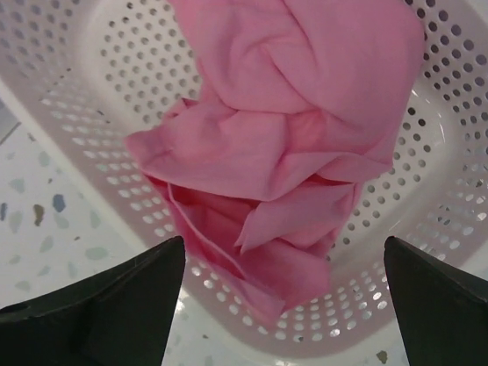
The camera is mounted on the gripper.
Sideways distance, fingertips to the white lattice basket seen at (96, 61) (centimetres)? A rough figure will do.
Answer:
About 16 centimetres to the left.
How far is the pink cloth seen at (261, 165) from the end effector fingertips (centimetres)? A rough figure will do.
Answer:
My estimate: 9 centimetres.
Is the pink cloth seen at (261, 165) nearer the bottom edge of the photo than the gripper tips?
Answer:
No.
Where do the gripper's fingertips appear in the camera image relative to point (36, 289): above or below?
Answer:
In the camera image, the gripper's fingertips are above point (36, 289).
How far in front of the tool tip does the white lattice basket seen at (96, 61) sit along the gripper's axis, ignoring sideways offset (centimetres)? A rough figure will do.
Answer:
About 19 centimetres along the axis.
